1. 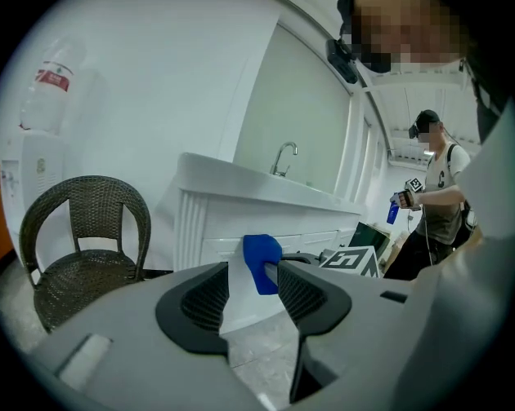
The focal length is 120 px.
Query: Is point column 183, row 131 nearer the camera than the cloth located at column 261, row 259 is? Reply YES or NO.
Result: NO.
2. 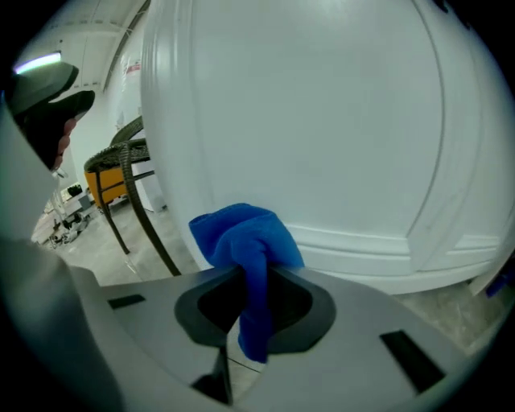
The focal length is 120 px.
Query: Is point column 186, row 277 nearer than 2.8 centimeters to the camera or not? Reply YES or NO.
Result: NO.
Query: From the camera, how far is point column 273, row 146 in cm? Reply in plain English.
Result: It's about 7.9 centimeters away.
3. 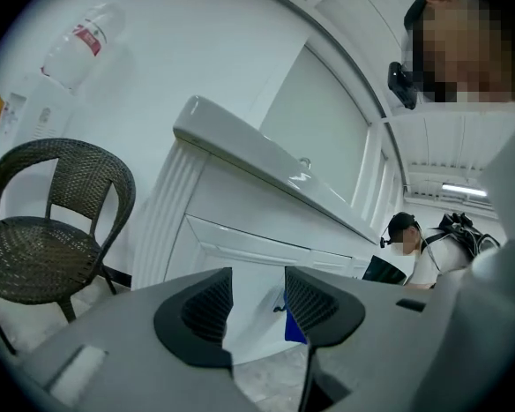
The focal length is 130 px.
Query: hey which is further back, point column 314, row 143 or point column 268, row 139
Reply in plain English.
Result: The more distant is point column 314, row 143.
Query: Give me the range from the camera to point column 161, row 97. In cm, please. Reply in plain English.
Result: The camera is 45.9 centimeters from point column 161, row 97.
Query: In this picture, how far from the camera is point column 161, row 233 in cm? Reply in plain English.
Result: It's about 16.4 centimeters away.
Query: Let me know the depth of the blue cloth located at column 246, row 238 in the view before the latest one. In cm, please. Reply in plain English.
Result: The camera is 10.2 centimeters from the blue cloth located at column 246, row 238 in the view before the latest one.
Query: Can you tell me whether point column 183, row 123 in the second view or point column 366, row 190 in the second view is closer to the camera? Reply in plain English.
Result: Point column 366, row 190 in the second view is closest.
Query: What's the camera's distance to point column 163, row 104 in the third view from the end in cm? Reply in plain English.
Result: 41.2 centimeters.
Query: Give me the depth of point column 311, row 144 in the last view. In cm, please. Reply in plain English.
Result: Maybe 108.6 centimeters.
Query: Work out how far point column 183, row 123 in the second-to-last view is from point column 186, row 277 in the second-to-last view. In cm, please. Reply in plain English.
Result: Straight line: 13.2 centimeters.
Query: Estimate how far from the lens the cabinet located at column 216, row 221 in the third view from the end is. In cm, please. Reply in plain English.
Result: That's 22.1 centimeters.
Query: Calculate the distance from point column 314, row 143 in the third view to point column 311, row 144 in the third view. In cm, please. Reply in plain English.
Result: roughly 4.0 centimeters
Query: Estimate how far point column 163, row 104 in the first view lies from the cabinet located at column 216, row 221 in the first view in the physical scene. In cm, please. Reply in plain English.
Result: roughly 68.4 centimeters
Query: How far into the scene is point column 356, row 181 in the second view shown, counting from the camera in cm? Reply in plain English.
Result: It's roughly 6.7 centimeters from the lens.
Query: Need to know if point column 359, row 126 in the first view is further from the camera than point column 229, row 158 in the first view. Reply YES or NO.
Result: YES.
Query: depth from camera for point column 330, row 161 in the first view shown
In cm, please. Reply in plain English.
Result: 140.2 centimeters, roughly.
